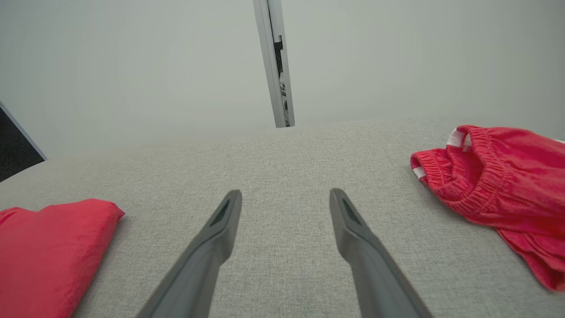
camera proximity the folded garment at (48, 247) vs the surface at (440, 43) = folded garment at (48, 247)
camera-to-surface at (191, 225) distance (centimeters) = 23.4
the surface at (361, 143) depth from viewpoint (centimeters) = 33.1
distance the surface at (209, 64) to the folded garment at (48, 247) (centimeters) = 60.7
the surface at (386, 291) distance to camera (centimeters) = 6.2
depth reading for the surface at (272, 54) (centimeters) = 63.1
